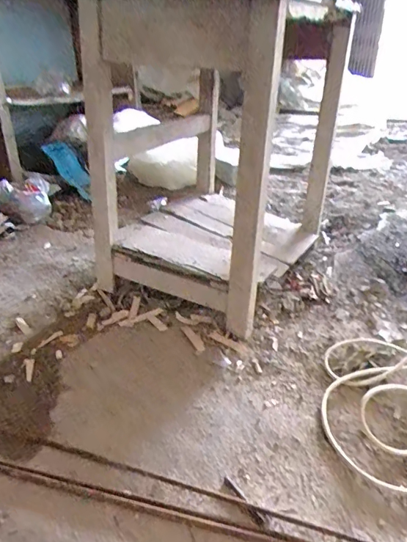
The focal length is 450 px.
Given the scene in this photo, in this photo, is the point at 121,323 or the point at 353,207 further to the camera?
the point at 353,207

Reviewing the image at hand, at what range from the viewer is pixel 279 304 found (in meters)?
1.17

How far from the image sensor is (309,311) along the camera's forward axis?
115.2cm

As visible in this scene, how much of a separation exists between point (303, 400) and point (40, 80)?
1492 millimetres

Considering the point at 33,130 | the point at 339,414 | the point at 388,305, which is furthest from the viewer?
the point at 33,130

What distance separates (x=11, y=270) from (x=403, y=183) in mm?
1750

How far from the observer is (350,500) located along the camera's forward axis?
27.87 inches

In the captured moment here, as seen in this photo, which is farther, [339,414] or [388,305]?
[388,305]

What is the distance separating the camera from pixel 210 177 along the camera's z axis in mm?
1538

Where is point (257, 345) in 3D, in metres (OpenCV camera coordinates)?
(0.125, 0.171, 1.030)

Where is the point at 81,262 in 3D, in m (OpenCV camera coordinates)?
(-0.377, -0.027, 1.378)

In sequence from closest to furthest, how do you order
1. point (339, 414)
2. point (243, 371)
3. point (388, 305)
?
point (339, 414), point (243, 371), point (388, 305)

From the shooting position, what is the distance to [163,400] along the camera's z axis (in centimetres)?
89.0

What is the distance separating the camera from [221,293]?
3.466 ft

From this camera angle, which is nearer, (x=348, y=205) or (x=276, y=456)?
(x=276, y=456)

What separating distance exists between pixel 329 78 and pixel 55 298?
3.163ft

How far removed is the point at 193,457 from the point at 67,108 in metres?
1.61

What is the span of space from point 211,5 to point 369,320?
819mm

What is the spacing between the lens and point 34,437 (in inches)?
32.85

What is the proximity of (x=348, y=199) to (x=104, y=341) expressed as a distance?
1.30 m

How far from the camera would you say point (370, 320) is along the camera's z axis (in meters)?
1.12

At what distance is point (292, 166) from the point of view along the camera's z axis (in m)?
2.33

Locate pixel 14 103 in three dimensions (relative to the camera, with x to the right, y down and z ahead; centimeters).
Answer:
(-70.4, -62.5, 164.7)
